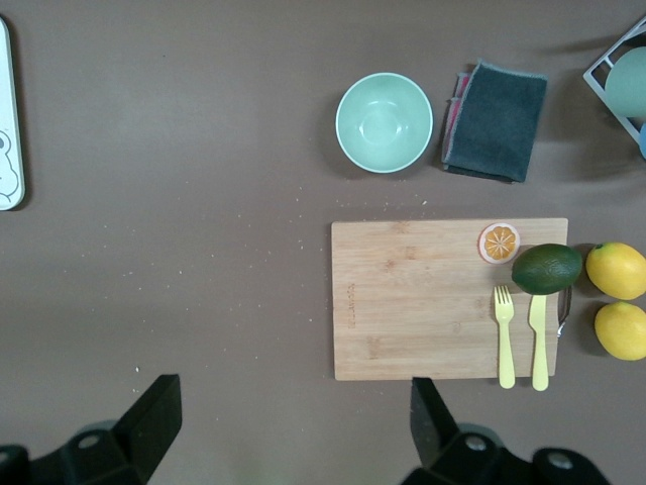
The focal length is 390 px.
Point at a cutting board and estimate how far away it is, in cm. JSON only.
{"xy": [414, 283], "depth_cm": 55.5}
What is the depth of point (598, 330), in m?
0.556
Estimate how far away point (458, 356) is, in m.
0.573
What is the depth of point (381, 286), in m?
0.557
